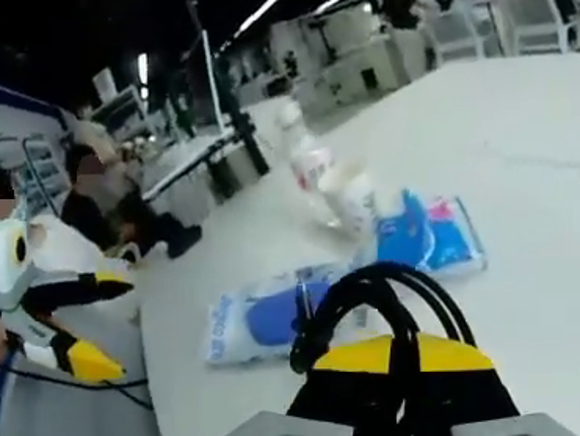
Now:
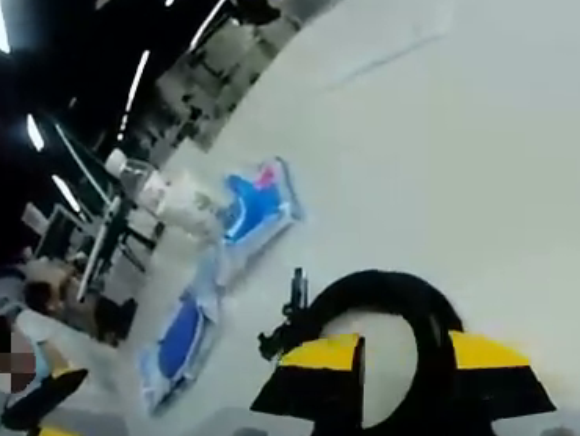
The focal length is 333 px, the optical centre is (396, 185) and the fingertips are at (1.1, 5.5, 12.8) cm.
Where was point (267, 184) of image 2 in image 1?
[442, 218]
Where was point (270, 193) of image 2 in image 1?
[449, 231]
